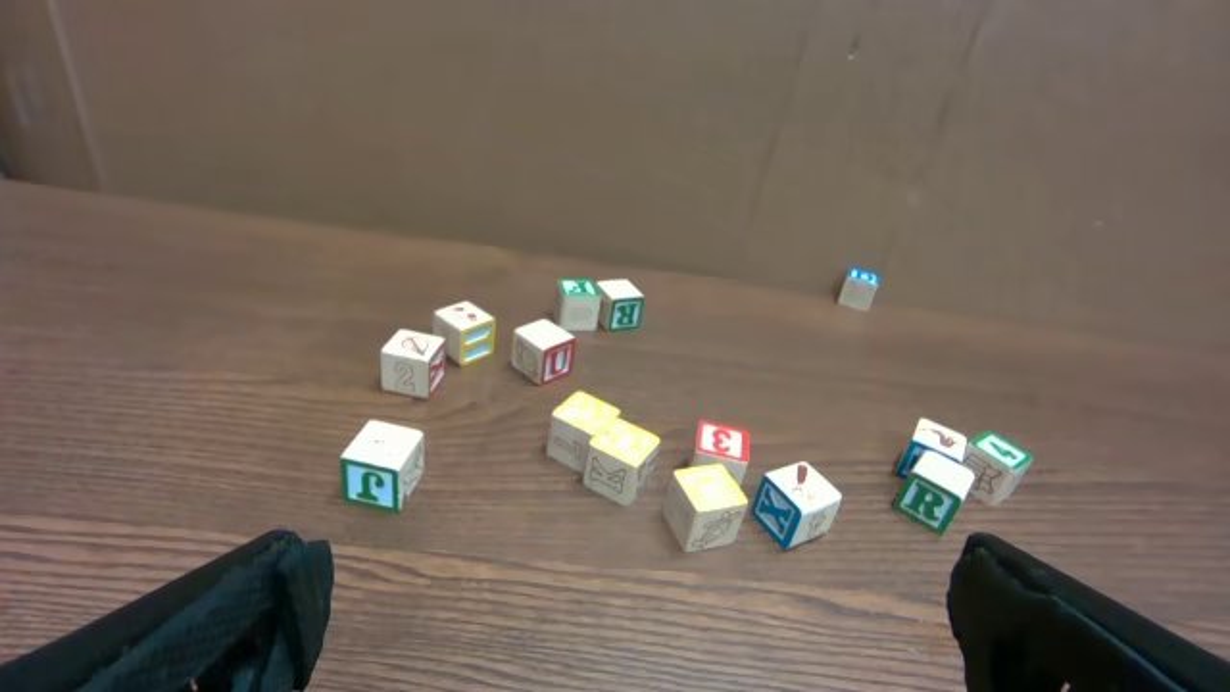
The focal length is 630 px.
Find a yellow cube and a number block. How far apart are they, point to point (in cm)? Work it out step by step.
Yellow cube: pixel (706, 500), depth ≈ 30.9 cm
Number block: pixel (381, 458), depth ≈ 30.0 cm
Difference across the image ≈ 15.9 cm
Depth difference = 30.9 - 30.0 = 0.9 cm
Straight-line distance = sqrt(difference across the image^2 + depth difference^2) = sqrt(15.9^2 + 0.9^2) = 15.9 cm
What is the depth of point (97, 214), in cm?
54.2
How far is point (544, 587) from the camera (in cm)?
28.7
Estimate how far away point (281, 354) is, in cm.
40.7
